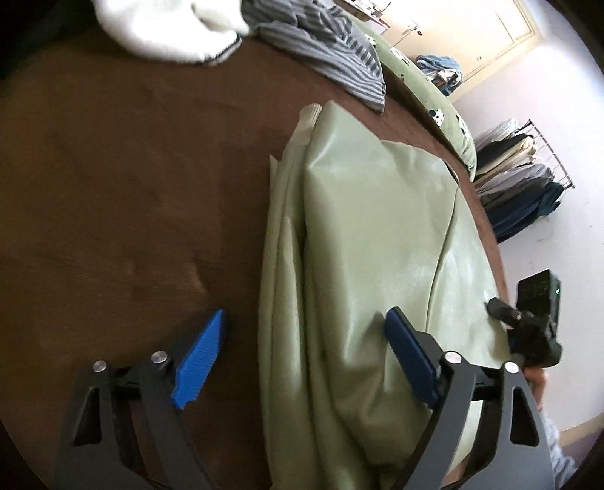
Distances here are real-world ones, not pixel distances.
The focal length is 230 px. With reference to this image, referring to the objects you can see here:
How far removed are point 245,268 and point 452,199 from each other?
230 millimetres

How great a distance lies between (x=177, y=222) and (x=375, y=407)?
0.134 meters

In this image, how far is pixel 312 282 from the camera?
0.346 feet

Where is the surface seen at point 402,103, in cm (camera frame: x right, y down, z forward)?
(31.3, -46.2, 58.0)

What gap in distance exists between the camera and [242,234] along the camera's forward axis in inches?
5.36

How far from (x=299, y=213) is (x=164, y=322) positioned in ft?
0.281

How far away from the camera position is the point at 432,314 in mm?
133

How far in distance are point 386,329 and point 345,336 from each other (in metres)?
0.025

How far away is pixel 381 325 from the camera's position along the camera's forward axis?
0.105 m

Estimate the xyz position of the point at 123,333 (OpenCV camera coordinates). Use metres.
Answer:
(-0.082, 0.038, 0.077)

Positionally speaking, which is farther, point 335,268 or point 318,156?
point 318,156

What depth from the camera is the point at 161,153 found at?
0.407ft

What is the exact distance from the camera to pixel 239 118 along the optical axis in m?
0.179

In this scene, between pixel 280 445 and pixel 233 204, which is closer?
pixel 280 445

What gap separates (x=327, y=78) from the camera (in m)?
0.350

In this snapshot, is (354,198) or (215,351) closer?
(215,351)

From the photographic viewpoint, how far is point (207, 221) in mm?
127

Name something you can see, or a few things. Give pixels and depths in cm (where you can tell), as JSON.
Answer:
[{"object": "white fluffy garment", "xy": [162, 26]}, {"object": "brown bed cover", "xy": [125, 188], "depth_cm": 10.2}, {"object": "pale green garment", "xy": [377, 234], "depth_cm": 12.9}, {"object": "striped grey garment", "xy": [324, 49]}]
